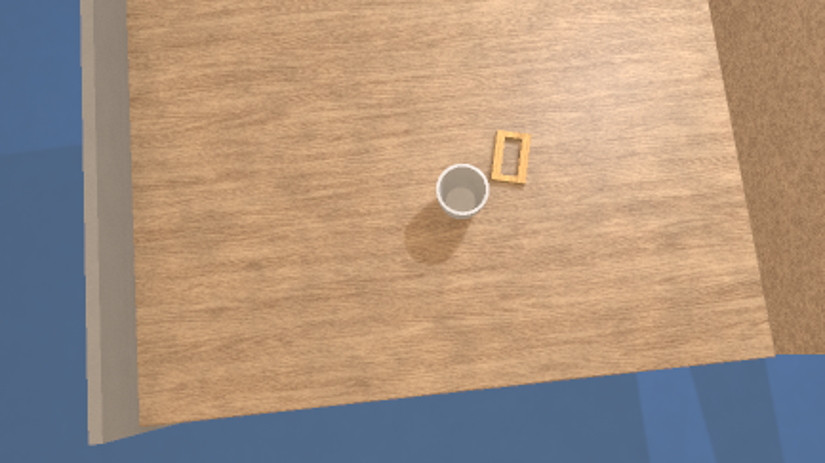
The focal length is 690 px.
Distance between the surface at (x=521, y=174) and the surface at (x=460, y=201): 4 in
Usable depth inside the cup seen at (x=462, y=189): 3 in
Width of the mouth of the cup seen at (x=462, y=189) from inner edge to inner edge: 3 in
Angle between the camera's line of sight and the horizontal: 80 deg
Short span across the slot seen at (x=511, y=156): 1 in
